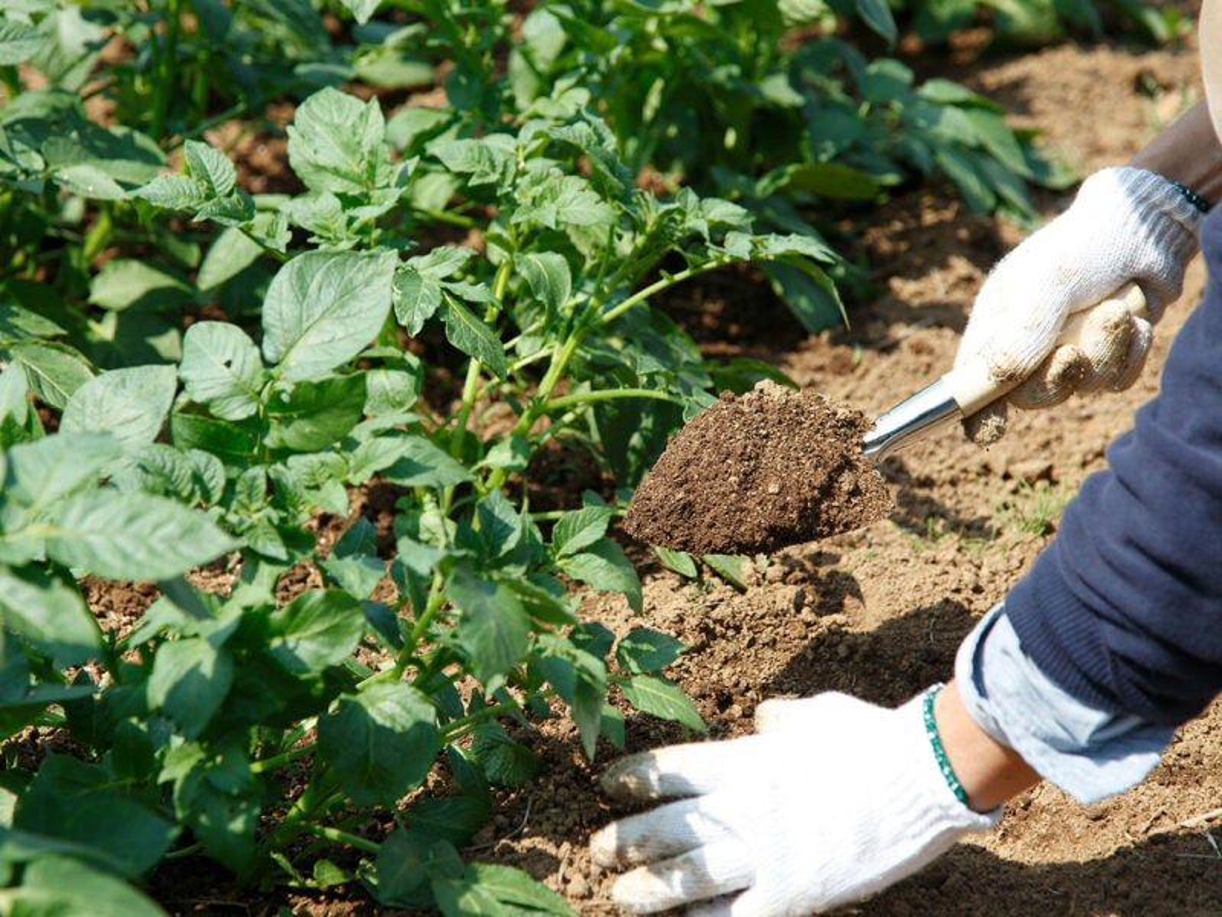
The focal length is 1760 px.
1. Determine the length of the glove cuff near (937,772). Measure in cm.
7.1
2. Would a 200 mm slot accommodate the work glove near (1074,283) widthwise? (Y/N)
Y
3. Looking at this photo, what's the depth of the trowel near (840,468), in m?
0.990
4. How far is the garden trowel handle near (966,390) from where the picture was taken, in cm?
102.8
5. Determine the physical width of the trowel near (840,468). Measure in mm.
76
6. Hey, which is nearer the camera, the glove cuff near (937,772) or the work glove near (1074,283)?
glove cuff
